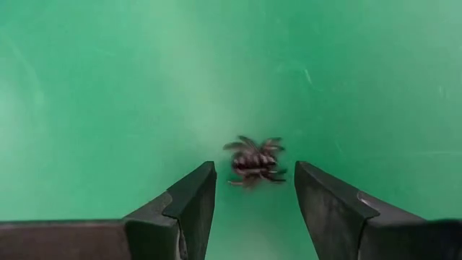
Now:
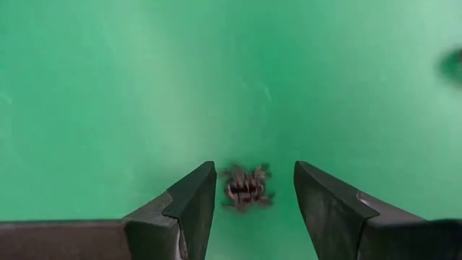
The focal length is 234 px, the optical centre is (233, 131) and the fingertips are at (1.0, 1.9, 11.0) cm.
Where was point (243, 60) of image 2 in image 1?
[273, 35]
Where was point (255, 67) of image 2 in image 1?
[287, 43]
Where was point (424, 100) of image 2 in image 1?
out of view
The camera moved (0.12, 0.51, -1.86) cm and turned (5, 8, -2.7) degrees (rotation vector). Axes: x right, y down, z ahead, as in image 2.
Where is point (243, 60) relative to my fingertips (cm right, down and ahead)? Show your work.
Same point in image 1: (273, 35)
Lens distortion: small
Corrected for the turn = (273, 35) rotated by (-5, -8, 2.7) degrees = (243, 60)
Shift in x = 243 − 243 = 0 px, too small to triangulate
Depth ≈ 14.2 cm
Right of the camera = (x − centre x) × depth / focal length = (243 − 233) × 14.2 / 234 = 0.6 cm
Down from the camera = (y − centre y) × depth / focal length = (60 − 131) × 14.2 / 234 = -4.3 cm
From the fingertips = (right, down, depth) − fingertips = (0.6, -4.3, 14.2) − (1.0, 1.9, 11.0) = (-0.4, -6.2, 3.2) cm
Between the fingers? no
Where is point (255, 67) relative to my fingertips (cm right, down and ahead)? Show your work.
Same point in image 1: (287, 43)
Lens distortion: small
Corrected for the turn = (287, 43) rotated by (-5, -8, 2.7) degrees = (256, 69)
Shift in y = 69 − 67 = 2 px, too small to triangulate
Depth ≈ 14.1 cm
Right of the camera = (x − centre x) × depth / focal length = (255 − 233) × 14.1 / 234 = 1.3 cm
Down from the camera = (y − centre y) × depth / focal length = (67 − 131) × 14.1 / 234 = -3.9 cm
From the fingertips = (right, down, depth) − fingertips = (1.3, -3.9, 14.1) − (1.0, 1.9, 11.0) = (0.3, -5.8, 3.1) cm
Between the fingers? no
